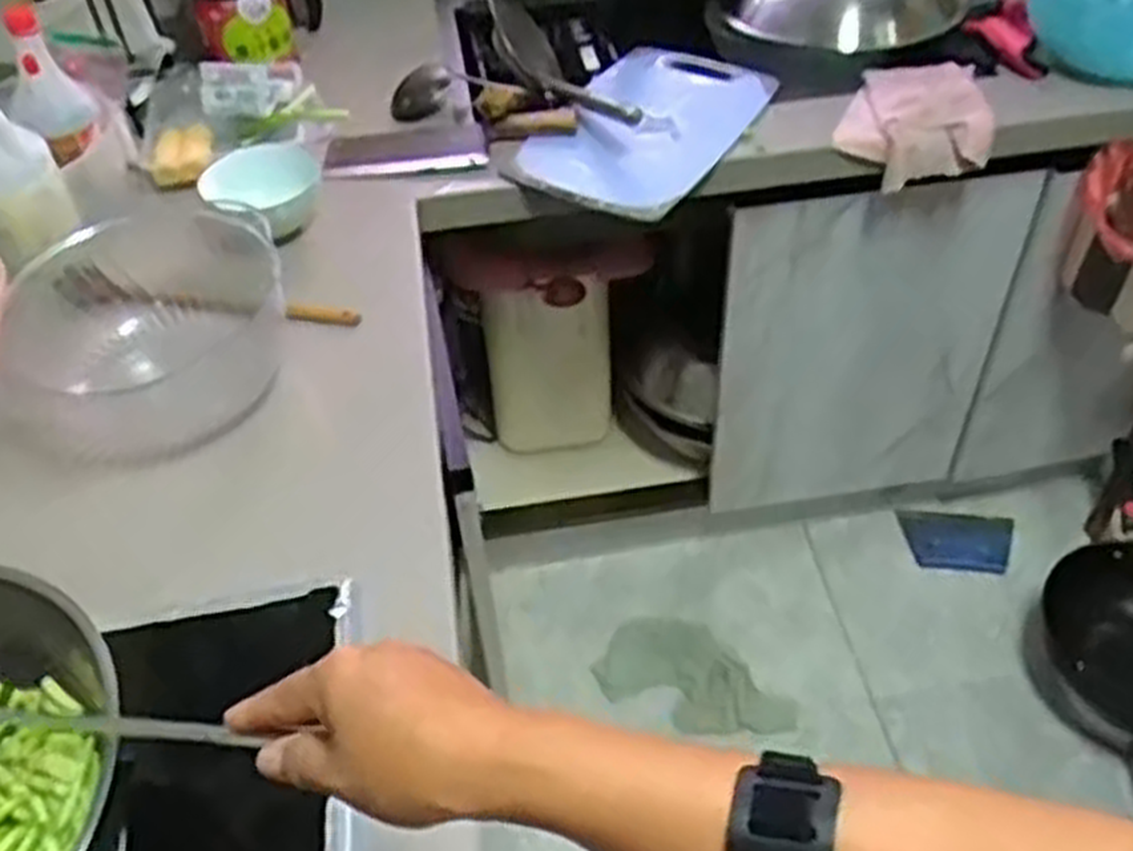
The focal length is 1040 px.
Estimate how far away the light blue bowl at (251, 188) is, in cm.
107.9
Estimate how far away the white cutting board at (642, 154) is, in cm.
121.9
